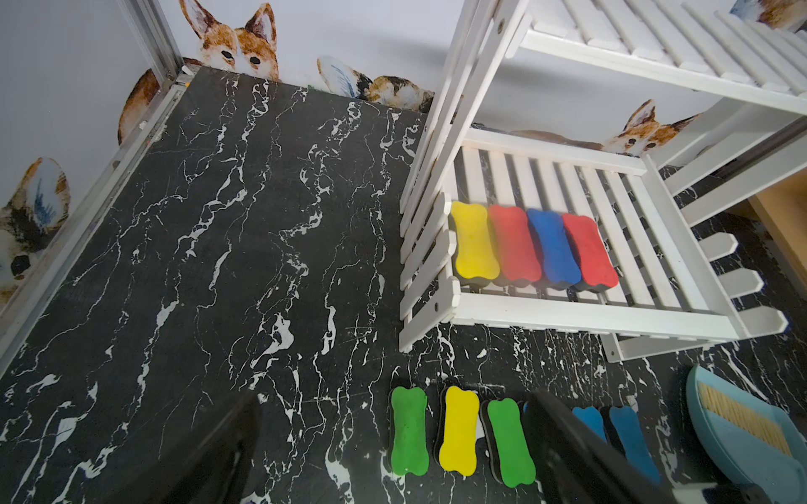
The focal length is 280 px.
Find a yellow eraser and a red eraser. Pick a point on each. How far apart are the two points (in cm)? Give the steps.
Yellow eraser: at (458, 450), depth ≈ 28.3 cm
Red eraser: at (601, 277), depth ≈ 23.9 cm
Difference across the image ≈ 20.1 cm
Depth difference = 28.3 − 23.9 = 4.4 cm
Distance = √(difference across the image² + depth difference²) = √(20.1² + 4.4²) = 20.6 cm
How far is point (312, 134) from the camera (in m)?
0.468
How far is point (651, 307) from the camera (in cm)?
26.1
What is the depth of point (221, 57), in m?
0.508
